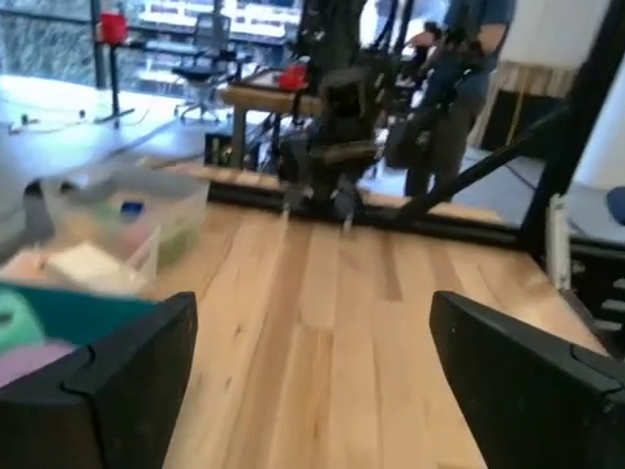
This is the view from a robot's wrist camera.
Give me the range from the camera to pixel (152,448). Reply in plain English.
The camera is separated from pixel (152,448) by 0.08 m.
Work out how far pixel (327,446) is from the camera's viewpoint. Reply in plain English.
Measured from the camera, pixel (327,446) is 0.34 m away.
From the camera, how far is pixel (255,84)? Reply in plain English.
Seen from the camera, pixel (255,84) lies at a depth of 2.12 m.
